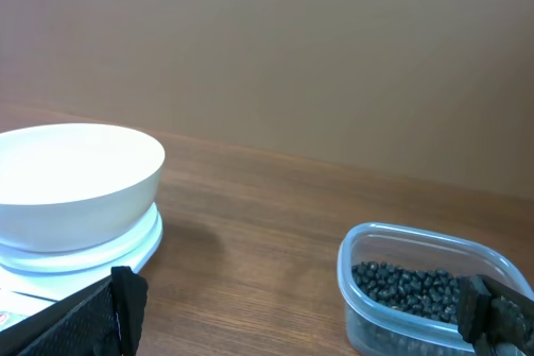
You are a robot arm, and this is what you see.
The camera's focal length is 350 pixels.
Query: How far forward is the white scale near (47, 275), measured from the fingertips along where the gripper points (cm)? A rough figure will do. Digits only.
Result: 15
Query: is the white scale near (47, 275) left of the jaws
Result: Yes
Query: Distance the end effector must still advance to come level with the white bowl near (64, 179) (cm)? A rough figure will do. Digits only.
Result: 26
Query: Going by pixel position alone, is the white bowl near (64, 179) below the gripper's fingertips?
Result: No
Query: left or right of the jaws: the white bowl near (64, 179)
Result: left
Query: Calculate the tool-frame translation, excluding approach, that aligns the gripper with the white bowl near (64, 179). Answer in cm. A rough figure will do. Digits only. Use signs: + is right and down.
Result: -27, 10
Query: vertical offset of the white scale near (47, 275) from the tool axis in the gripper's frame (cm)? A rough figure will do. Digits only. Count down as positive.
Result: 13
